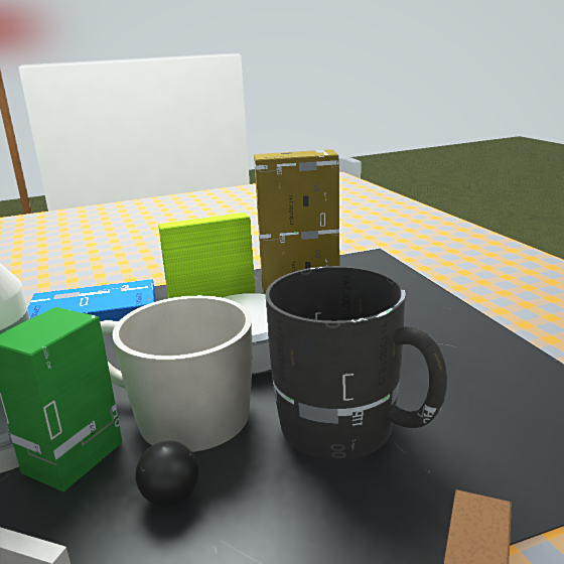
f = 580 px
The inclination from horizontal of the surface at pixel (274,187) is 90 degrees.
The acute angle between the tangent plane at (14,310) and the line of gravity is 0 degrees.
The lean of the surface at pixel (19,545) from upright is 90 degrees.
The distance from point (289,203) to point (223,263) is 3 inches.
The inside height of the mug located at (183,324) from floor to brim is 3 inches.
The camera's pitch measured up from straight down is 67 degrees.
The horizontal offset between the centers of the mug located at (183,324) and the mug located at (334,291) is 4 inches.
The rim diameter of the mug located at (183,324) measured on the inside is 3 inches.
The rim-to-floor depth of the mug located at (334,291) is 4 inches.
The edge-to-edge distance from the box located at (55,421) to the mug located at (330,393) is 4 inches.
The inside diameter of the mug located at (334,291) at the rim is 3 inches.
